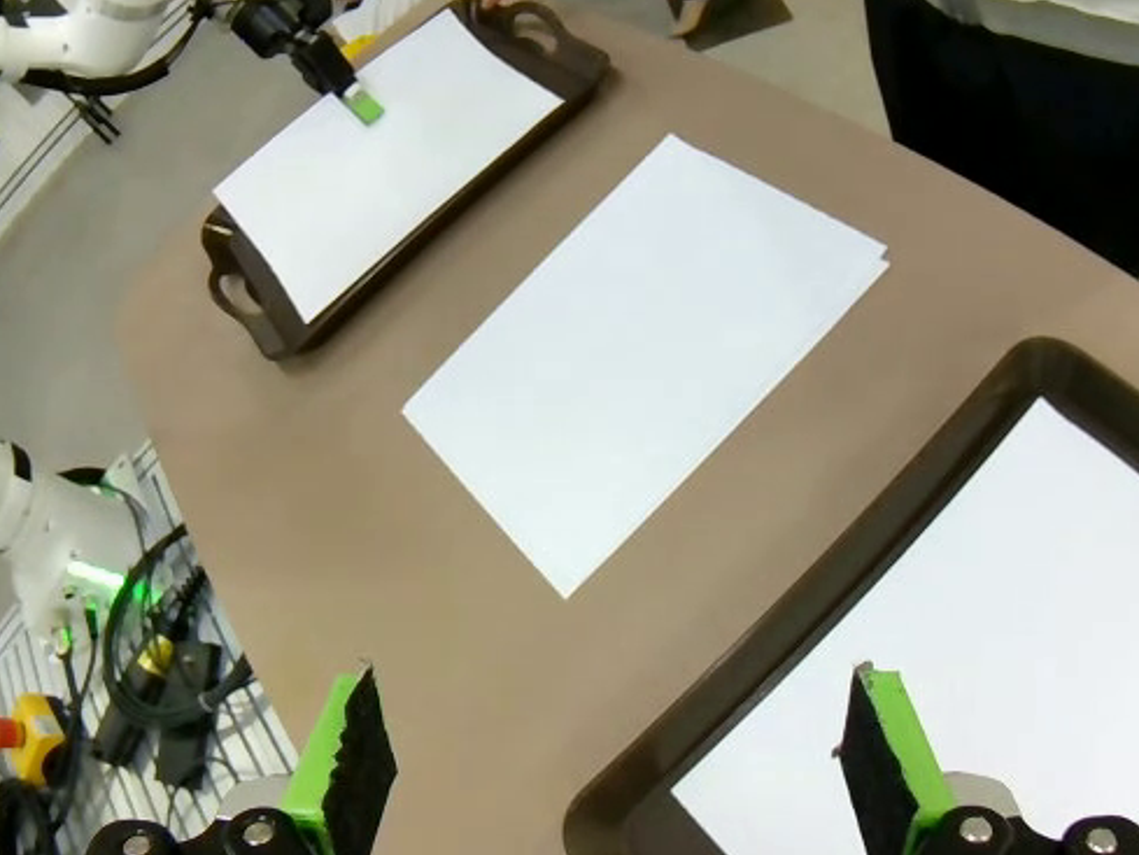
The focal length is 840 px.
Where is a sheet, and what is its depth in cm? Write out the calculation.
Position in the image: (697, 283)
Endpoints: (483, 504), (785, 194)
Size in the image = sqrt((785 - 483)^2 + (504 - 194)^2) = 433 px
True size: about 30.2 cm
Depth = focal length * true size / size in the image = 840 * 30.2 / 433 = 58.6 cm
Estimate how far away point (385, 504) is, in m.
0.580
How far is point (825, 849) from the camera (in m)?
0.378
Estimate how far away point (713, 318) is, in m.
0.549
